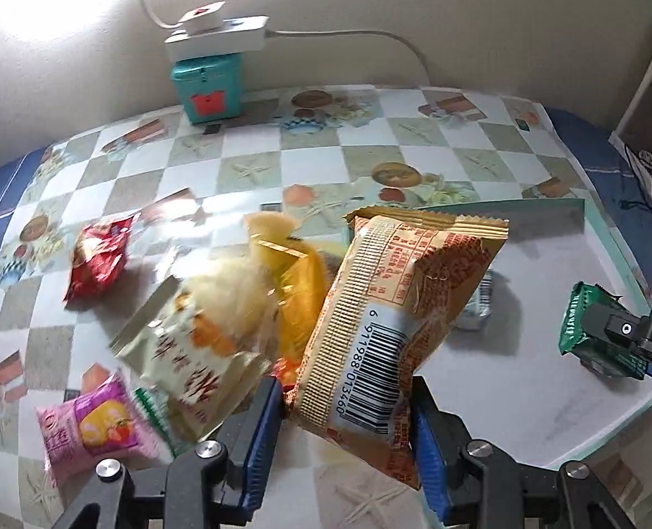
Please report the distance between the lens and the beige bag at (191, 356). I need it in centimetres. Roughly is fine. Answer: 19 centimetres
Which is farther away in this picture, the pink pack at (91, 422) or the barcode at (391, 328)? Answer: the pink pack
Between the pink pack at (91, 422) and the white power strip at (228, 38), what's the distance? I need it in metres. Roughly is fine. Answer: 0.39 metres
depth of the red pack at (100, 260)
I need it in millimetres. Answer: 232 millimetres
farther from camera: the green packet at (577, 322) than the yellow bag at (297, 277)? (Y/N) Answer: N
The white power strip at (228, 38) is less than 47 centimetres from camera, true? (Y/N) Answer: Y
